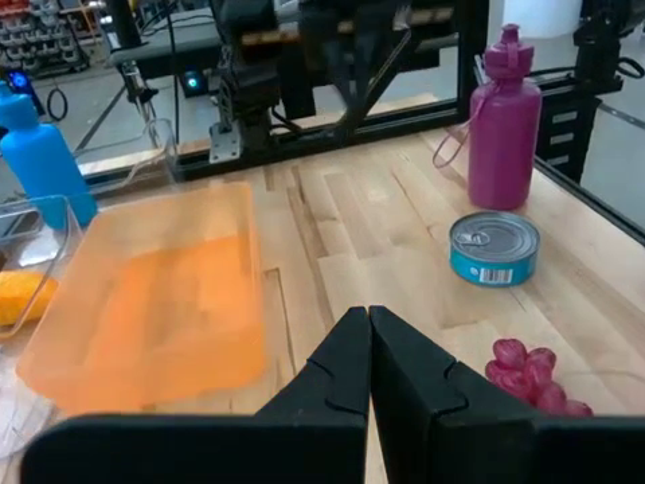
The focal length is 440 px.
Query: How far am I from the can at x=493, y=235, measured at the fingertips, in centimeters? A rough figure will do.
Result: 36 cm
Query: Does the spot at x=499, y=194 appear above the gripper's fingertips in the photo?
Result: yes
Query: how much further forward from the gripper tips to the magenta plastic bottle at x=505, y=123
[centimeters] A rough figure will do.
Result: 37 cm
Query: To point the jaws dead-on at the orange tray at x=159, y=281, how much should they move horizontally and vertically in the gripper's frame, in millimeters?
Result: 206 mm to the left, then 152 mm down
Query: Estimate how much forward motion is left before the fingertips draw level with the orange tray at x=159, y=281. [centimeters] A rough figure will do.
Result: 36 cm
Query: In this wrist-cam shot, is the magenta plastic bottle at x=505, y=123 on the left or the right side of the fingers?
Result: right
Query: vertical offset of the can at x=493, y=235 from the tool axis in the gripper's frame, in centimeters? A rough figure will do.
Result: 8 cm down
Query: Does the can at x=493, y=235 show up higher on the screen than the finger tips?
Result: yes
